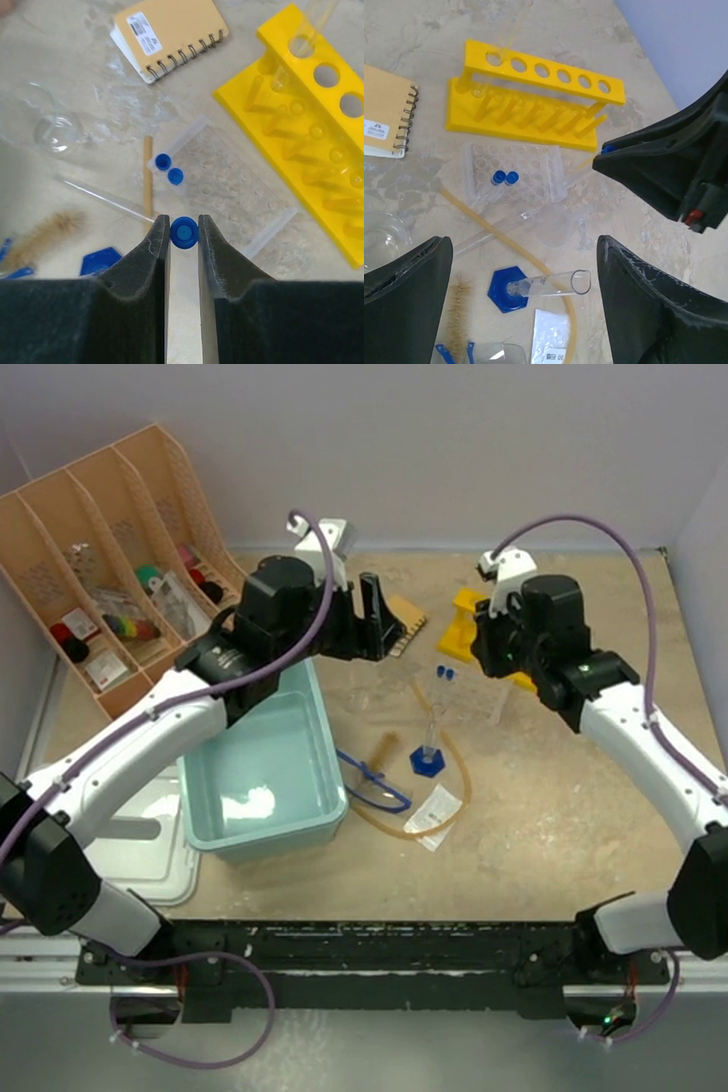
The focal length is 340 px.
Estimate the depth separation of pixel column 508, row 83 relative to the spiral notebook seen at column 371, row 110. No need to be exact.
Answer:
Pixel column 508, row 83 is 0.11m farther back.
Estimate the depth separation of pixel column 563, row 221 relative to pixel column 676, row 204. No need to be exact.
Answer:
Pixel column 563, row 221 is 0.23m farther back.
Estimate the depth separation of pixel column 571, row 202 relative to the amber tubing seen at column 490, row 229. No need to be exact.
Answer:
Pixel column 571, row 202 is 0.07m farther back.
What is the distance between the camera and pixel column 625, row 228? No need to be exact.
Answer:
That's 0.53m.
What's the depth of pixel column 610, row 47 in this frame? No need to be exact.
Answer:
I'd estimate 0.65m.
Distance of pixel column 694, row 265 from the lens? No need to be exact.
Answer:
Estimated at 0.57m.
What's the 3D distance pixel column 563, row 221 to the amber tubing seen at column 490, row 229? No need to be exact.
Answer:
It comes to 0.11m.
